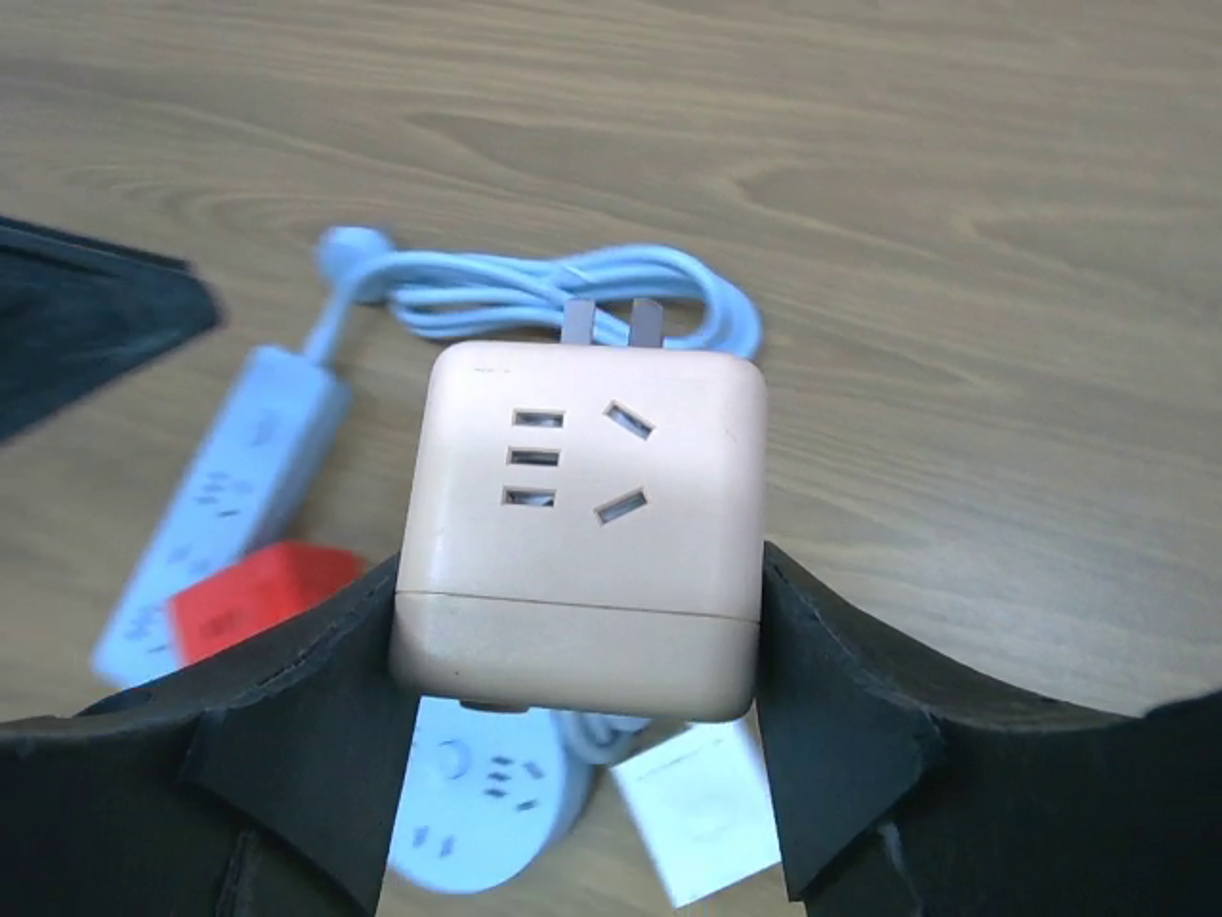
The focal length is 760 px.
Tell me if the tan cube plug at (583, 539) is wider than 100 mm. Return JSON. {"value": false}
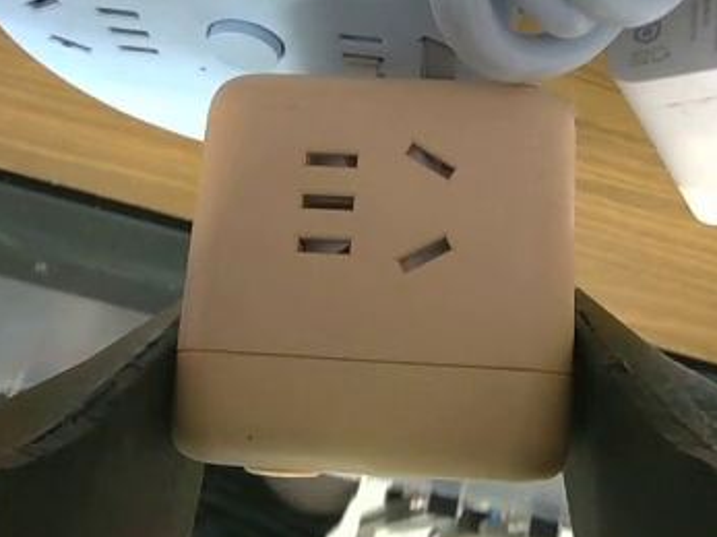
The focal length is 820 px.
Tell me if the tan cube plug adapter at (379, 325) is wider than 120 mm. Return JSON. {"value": false}
